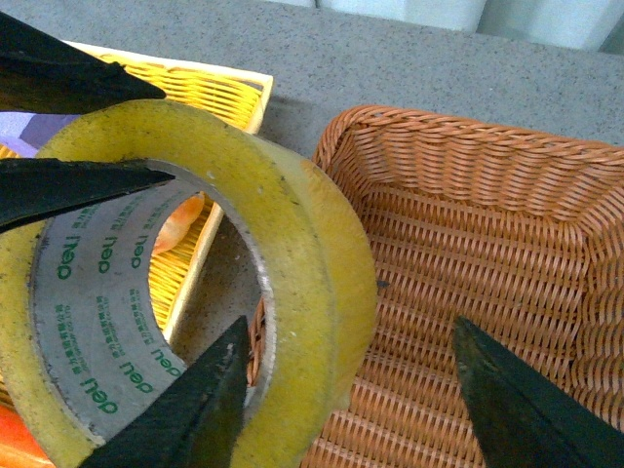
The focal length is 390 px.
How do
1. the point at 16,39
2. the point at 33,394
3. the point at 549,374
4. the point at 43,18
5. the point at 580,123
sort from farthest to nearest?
the point at 43,18 → the point at 580,123 → the point at 549,374 → the point at 33,394 → the point at 16,39

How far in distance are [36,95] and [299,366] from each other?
0.304 ft

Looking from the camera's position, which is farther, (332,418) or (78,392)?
(332,418)

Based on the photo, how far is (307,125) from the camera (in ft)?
1.209

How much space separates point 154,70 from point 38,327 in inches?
11.72

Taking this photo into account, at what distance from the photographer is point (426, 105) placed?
0.358m

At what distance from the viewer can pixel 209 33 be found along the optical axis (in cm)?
43.3

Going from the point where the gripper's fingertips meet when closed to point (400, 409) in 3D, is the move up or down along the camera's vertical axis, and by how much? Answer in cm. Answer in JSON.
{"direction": "down", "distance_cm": 9.5}

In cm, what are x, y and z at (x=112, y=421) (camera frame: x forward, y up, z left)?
(11.3, -5.4, 5.9)

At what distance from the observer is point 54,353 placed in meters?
0.116

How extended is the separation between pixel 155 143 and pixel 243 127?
0.250 meters

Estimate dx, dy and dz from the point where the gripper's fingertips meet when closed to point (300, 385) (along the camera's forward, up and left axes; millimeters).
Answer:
(-13, -11, 10)

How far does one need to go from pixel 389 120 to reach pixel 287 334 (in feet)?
0.745

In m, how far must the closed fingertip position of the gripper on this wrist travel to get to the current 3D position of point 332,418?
0.200

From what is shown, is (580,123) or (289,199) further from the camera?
(580,123)

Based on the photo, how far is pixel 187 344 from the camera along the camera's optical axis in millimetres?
315

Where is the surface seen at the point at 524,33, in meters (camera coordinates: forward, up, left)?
(0.386, 0.206, -0.213)

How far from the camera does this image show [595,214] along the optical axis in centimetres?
27.8

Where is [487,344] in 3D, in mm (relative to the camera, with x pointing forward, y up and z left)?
(86, -24, -39)

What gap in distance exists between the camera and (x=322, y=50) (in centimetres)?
40.1

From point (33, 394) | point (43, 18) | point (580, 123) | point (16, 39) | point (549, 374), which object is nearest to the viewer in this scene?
point (16, 39)

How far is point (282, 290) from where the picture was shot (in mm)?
87

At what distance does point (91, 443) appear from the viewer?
0.106 meters

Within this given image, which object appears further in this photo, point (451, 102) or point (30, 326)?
point (451, 102)

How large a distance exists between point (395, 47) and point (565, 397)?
390 millimetres

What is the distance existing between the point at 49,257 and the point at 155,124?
56 millimetres

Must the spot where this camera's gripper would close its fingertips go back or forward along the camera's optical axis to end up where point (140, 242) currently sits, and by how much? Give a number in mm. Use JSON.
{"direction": "forward", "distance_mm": 47}
